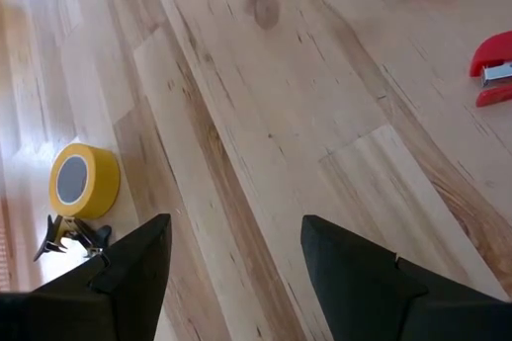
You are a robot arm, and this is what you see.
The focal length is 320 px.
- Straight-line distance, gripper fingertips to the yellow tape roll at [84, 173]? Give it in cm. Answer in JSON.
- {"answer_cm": 18}
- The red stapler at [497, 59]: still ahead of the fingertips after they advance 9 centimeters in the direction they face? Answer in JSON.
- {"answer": false}
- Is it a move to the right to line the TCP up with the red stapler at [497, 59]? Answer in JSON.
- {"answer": true}
